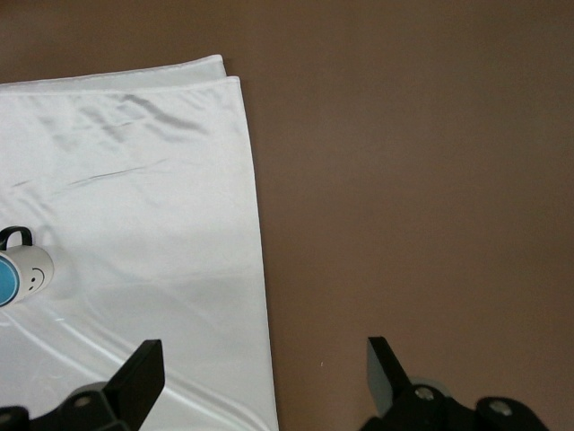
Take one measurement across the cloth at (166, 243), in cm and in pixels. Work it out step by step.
True size: about 39.2 cm
Opposite edges: (38, 245), (259, 242)
Size in pixels = sqrt((259 - 38)^2 + (245 - 242)^2) = 221 px
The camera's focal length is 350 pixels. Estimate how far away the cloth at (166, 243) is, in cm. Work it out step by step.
Depth = focal length * true size / size in pixels = 350 * 39.2 / 221 = 62.1 cm
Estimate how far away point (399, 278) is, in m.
0.635
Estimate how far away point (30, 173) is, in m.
0.598
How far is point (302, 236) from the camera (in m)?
0.623
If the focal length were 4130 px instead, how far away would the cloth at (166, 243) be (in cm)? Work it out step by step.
Depth = focal length * true size / size in pixels = 4130 * 39.2 / 221 = 732.6 cm
